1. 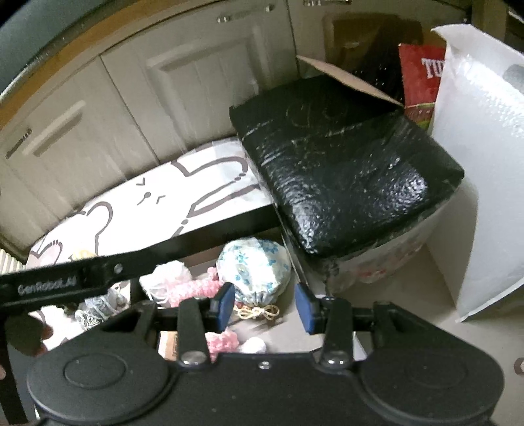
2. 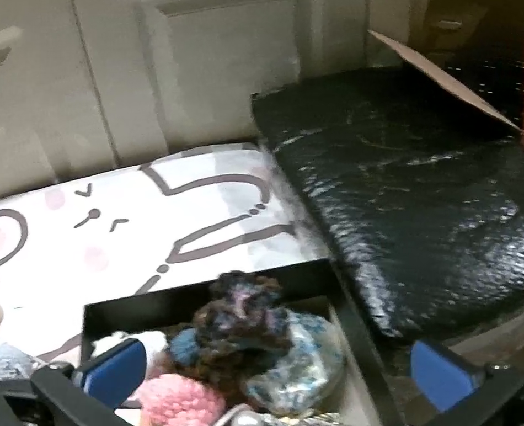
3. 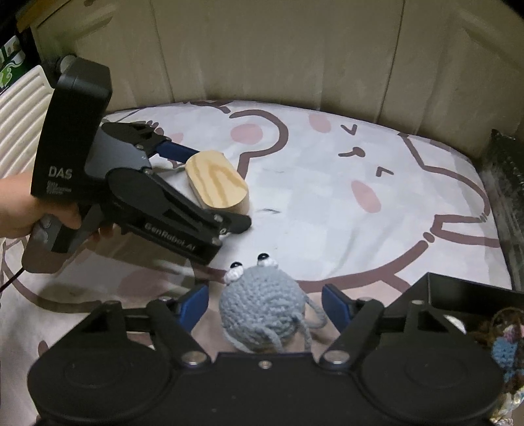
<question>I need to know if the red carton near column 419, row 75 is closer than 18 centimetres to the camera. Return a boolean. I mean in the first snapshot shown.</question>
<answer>false</answer>
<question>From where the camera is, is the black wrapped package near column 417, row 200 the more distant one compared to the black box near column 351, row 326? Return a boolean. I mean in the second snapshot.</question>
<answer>true</answer>
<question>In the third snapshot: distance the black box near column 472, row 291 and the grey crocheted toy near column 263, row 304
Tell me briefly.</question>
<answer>It comes to 14.1 centimetres.</answer>
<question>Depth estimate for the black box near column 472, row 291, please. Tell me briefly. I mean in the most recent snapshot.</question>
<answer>11.7 centimetres from the camera.</answer>
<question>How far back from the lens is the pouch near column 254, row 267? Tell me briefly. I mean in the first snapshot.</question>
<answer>I'd say 27.5 centimetres.</answer>
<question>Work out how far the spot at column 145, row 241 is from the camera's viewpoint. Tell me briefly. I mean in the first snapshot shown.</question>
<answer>38.2 centimetres, roughly.</answer>
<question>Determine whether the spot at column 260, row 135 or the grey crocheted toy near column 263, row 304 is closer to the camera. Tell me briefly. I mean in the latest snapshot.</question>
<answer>The grey crocheted toy near column 263, row 304 is closest.</answer>
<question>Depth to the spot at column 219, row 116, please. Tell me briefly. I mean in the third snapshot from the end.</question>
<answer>I'd say 46.5 centimetres.</answer>
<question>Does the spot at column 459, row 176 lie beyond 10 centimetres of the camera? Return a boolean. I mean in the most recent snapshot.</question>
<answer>true</answer>
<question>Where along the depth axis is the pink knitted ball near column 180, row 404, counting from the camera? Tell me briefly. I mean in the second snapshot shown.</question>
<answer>Somewhere near 24.5 centimetres.</answer>
